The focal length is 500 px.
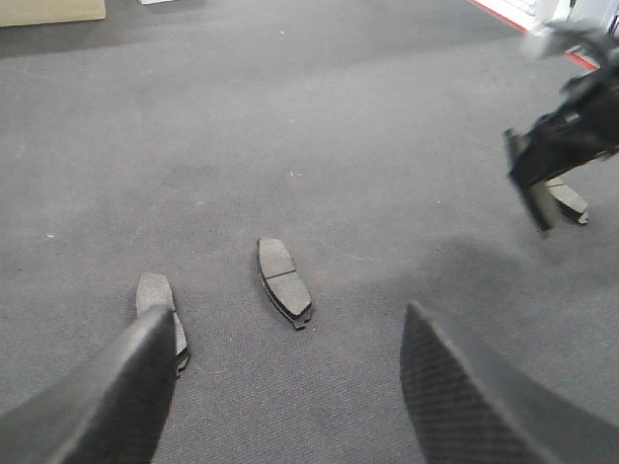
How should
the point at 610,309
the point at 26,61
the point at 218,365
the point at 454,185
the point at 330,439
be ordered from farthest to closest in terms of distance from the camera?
the point at 26,61
the point at 454,185
the point at 610,309
the point at 218,365
the point at 330,439

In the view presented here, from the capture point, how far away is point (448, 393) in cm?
9.7

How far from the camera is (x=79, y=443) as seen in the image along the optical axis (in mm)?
72

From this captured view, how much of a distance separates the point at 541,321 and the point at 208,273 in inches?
12.61

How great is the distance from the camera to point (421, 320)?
114 millimetres

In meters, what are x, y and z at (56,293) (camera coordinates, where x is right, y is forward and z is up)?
(-0.235, 0.462, -0.057)

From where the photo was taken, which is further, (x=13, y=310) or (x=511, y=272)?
(x=511, y=272)

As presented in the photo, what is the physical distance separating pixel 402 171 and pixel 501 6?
2.137 feet

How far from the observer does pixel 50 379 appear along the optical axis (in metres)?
0.404

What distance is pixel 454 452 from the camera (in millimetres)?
93

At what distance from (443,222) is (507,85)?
1.230 feet

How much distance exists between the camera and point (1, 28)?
839 millimetres

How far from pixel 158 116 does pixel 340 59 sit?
0.340 m

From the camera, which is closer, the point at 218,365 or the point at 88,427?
the point at 88,427

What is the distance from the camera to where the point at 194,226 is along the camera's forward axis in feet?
1.759

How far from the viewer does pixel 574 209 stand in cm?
58.5

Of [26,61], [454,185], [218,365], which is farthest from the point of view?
[26,61]

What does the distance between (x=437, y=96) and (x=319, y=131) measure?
0.714ft

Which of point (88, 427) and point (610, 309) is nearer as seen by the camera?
point (88, 427)

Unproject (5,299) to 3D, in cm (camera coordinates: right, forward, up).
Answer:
(-27.7, 45.3, -6.1)

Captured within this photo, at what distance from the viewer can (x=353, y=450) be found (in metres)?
0.386

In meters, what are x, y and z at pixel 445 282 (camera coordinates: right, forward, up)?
(0.136, 0.510, -0.050)

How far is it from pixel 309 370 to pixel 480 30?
818 mm
